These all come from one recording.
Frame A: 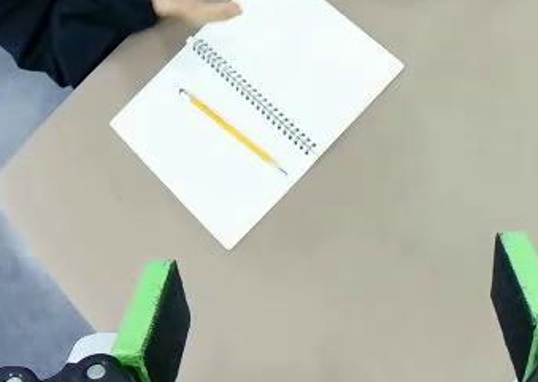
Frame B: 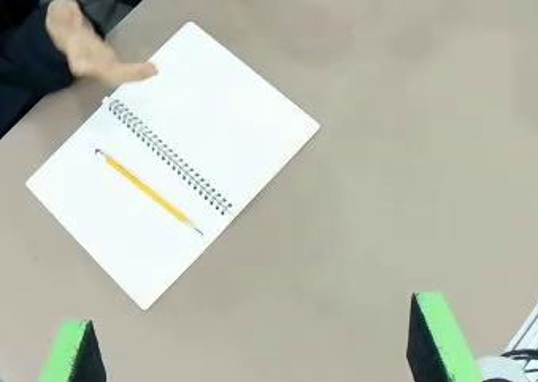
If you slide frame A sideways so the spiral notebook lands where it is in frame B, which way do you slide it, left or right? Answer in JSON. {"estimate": "left"}
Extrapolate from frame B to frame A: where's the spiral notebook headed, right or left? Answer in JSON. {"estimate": "right"}
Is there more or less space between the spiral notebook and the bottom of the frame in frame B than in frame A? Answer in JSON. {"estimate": "less"}
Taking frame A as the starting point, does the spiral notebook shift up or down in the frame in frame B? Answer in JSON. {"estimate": "down"}
